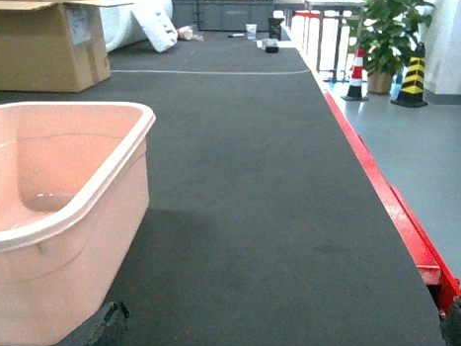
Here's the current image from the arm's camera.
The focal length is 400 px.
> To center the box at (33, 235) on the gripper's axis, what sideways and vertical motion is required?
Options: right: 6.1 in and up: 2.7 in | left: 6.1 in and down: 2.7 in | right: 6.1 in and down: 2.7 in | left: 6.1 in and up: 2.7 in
left: 6.1 in and down: 2.7 in
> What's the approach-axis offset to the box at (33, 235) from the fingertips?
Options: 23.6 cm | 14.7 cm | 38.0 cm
14.7 cm
